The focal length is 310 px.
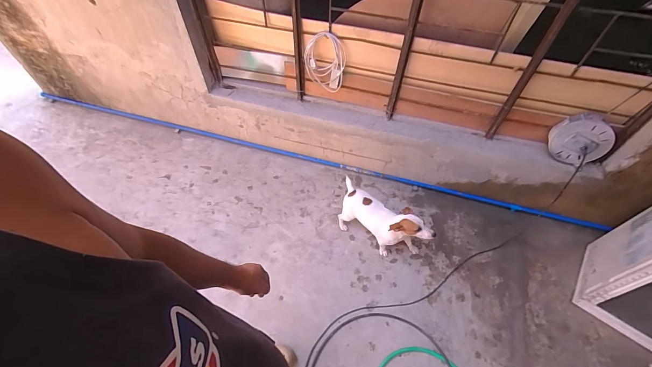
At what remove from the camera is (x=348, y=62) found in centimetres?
152.1

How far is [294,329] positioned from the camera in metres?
1.386

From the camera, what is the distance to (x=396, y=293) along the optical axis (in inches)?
59.32

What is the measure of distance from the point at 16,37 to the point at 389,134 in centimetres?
222.7

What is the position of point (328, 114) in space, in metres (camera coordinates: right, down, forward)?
(0.014, -0.398, 1.780)

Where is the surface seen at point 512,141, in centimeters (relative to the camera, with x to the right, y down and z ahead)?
(95.1, -21.3, 156.5)

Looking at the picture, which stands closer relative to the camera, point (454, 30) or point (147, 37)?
point (454, 30)

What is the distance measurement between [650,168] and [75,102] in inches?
130.26

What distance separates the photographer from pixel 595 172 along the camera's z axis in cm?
145.7

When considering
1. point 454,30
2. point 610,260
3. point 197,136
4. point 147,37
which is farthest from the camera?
point 197,136

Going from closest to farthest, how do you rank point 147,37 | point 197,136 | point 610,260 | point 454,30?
point 454,30, point 610,260, point 147,37, point 197,136

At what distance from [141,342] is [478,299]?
161.8cm

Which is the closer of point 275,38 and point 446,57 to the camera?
point 446,57

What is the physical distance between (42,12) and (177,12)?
0.790 m

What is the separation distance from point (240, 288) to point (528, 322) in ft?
4.743

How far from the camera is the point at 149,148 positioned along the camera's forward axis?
2022 millimetres

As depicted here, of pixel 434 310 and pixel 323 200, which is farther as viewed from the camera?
pixel 323 200

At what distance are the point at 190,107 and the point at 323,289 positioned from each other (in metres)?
1.363

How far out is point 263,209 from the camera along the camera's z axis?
71.37 inches

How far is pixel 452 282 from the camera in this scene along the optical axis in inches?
60.92

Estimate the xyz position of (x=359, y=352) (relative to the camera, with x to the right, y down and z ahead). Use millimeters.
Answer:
(148, 740, 1346)

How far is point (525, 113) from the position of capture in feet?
4.703

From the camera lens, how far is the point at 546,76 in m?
1.280
